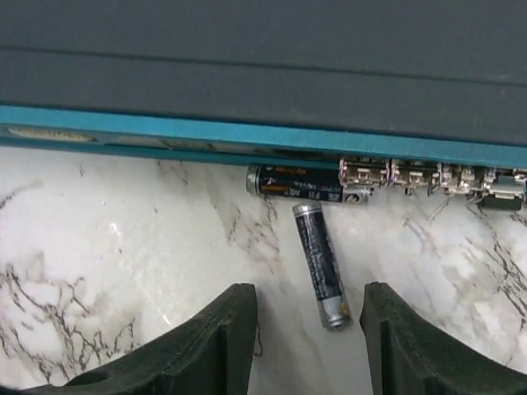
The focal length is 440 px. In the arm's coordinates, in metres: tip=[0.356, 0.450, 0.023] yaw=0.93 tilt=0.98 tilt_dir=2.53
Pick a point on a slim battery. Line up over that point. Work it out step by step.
Slim battery: at (333, 308)
Going straight down, the gripper lands at: (310, 293)
Error right in the image ≈ 0.008 m
Error up in the image ≈ -0.005 m
Image right, in the arm's axes = (cos(yaw), sin(yaw)) = (cos(0.93), sin(0.93)) = (0.598, 0.802)
Image up, in the arm's axes = (-sin(yaw), cos(yaw)) = (-0.802, 0.598)
Move = error right × image right + error up × image up = 0.008 × (0.598, 0.802) + (-0.005) × (-0.802, 0.598) = (0.009, 0.003) m
New position = tip + move = (0.356, 0.450) + (0.009, 0.003) = (0.365, 0.453) m
Distance to move = √(0.009² + 0.003²) = 0.009 m
Lined up before the move (within 0.02 m)? 0.009 < 0.02, so yes
